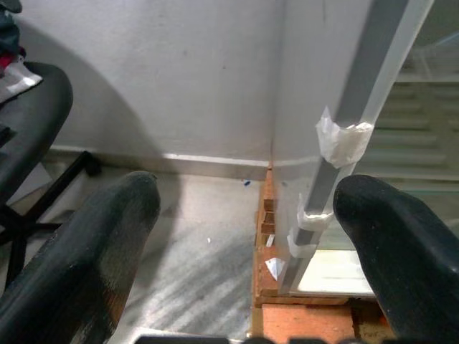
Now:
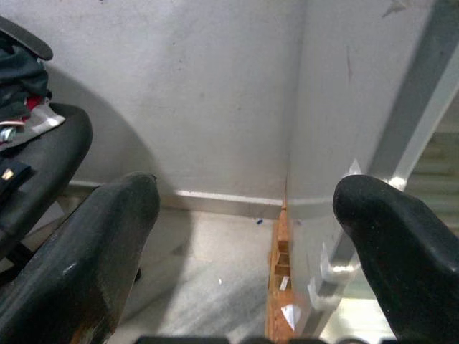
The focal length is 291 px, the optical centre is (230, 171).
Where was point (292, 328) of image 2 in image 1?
[275, 278]
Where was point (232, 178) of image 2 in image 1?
[219, 139]
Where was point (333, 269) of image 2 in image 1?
[308, 216]
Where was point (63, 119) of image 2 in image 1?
[40, 78]
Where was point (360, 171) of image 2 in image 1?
[330, 119]
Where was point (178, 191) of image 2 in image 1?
[165, 154]
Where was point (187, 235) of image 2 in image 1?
[176, 197]
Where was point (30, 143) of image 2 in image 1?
[7, 104]
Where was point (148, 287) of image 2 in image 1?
hidden
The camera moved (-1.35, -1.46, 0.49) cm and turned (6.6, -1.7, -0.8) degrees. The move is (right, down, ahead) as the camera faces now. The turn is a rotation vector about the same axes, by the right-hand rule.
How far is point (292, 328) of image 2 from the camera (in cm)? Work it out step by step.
In image 1: (275, 278)
Lens distortion: small
Without the rotation = (275, 278) rotated by (-6.6, 1.7, 0.8) degrees = (285, 319)
Disparity in y = 319 − 328 = -9 px, too small to triangulate
Depth ≈ 54.9 cm
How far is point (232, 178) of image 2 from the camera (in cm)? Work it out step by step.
In image 1: (219, 139)
Lens distortion: small
Without the rotation = (219, 139) rotated by (-6.6, 1.7, 0.8) degrees = (228, 173)
Disparity in y = 173 − 178 = -5 px, too small to triangulate
Depth ≈ 86.7 cm
